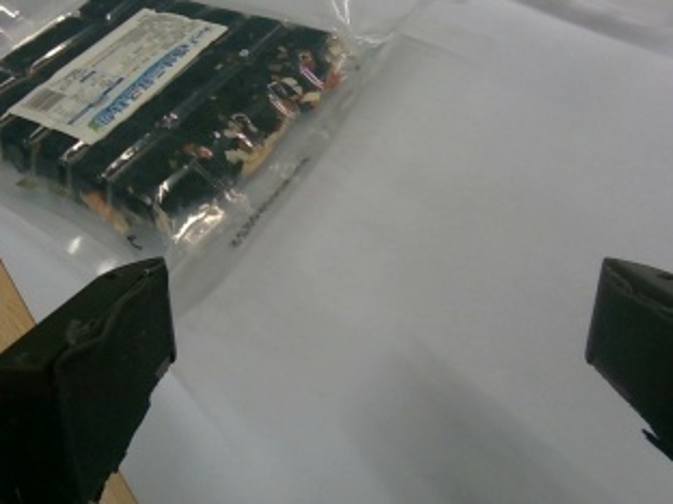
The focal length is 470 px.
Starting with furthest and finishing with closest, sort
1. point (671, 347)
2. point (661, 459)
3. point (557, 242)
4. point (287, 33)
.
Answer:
point (287, 33), point (557, 242), point (661, 459), point (671, 347)

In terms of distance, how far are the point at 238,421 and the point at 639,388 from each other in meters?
0.111

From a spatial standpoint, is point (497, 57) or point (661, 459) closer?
point (661, 459)

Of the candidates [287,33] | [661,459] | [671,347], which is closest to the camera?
[671,347]

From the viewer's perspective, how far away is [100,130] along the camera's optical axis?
0.200m

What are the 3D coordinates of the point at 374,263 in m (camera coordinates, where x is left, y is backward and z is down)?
(-0.014, -0.174, 0.004)

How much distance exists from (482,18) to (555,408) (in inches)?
8.24

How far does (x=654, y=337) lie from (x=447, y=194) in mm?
119

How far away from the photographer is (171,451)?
0.143 m

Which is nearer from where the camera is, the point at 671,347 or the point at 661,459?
the point at 671,347

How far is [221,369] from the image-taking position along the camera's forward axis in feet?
0.515

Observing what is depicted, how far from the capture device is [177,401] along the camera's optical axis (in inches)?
5.97

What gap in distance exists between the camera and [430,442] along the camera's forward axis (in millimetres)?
137

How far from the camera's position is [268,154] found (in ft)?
0.654

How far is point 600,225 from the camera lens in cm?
17.2

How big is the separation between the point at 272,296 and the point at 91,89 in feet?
0.452

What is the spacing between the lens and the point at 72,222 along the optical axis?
0.657 ft

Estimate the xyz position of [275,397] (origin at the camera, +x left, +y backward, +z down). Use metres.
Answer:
(0.020, -0.150, 0.046)

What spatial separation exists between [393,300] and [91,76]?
18.1cm

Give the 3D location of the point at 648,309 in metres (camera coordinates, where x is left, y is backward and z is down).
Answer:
(-0.051, -0.075, 0.009)

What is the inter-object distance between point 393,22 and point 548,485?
0.236m

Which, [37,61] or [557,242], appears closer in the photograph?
[557,242]

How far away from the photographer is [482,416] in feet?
0.458
